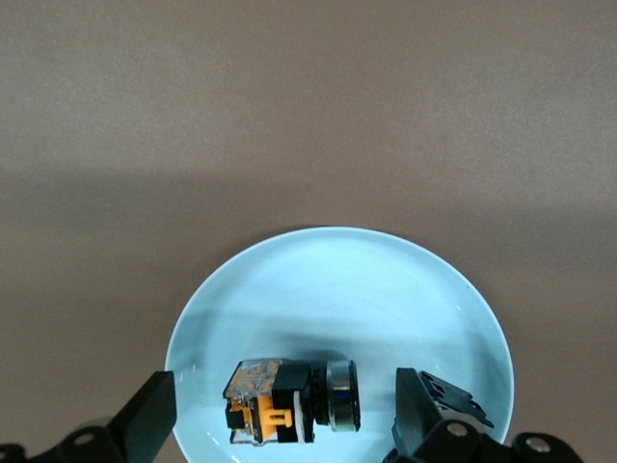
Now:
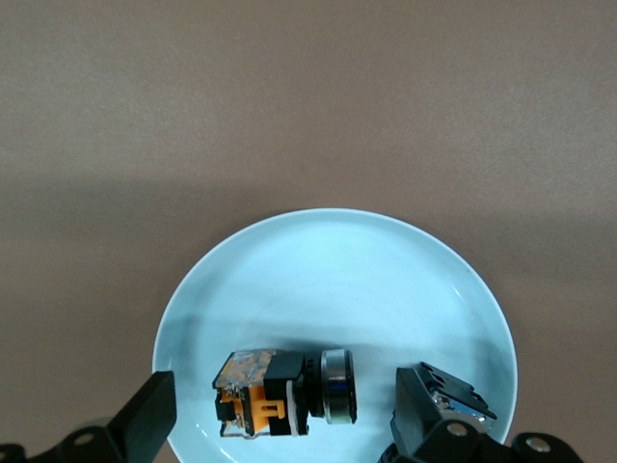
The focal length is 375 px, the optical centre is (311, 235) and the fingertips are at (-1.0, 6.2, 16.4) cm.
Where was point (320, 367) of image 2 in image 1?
[325, 377]
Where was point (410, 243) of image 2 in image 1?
[413, 259]
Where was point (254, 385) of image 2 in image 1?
[262, 395]
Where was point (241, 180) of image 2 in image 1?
[249, 197]
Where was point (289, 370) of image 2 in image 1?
[296, 381]
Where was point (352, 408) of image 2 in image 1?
[356, 417]
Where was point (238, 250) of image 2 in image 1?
[247, 265]
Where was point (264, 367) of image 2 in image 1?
[272, 377]
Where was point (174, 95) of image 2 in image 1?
[185, 115]
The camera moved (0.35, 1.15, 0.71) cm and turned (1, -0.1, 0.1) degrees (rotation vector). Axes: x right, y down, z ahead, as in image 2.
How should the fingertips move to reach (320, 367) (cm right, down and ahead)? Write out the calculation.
Same point in image 1: (325, 377)
Lens distortion: small
Corrected for the turn = (325, 377) rotated by (-1, 0.1, -0.1) degrees = (326, 385)
Shift in y = 385 − 367 = 18 px
Pixels from centre = 385 − 235 = 150 px
Depth = (focal length × move down − pixels from centre × move ahead) / shift = (375 × 1.15 − 150 × 0.71) / 18 = (431.25 − 106.5) / 18 = 324.75 / 18 = 18.0 cm
Right of the camera = (x − centre x) × depth / focal length = (320 − 311) × 18.0 / 375 = 0.4 cm
Down from the camera = (y − centre y) × depth / focal length = (367 − 235) × 18.0 / 375 = 6.3 cm
Offset = (right, down, depth) − fingertips = (0.4, 6.3, 18.0) − (-1.0, 6.2, 16.4) = (1.4, 0.1, 1.6) cm
Between the fingers? no
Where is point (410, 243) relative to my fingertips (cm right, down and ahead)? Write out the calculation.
Same point in image 1: (413, 259)
Lens distortion: small
Corrected for the turn = (413, 259) rotated by (-1, 0.1, -0.1) degrees = (414, 265)
Shift in y = 265 − 243 = 22 px
Pixels from centre = 265 − 235 = 30 px
Depth = (focal length × move down − pixels from centre × move ahead) / shift = (375 × 1.15 − 30 × 0.71) / 22 = (431.25 − 21.3) / 22 = 409.95 / 22 = 18.6 cm
Right of the camera = (x − centre x) × depth / focal length = (410 − 311) × 18.6 / 375 = 4.9 cm
Down from the camera = (y − centre y) × depth / focal length = (243 − 235) × 18.6 / 375 = 0.4 cm
Offset = (right, down, depth) − fingertips = (4.9, 0.4, 18.6) − (-1.0, 6.2, 16.4) = (5.9, -5.8, 2.2) cm
Between the fingers? no
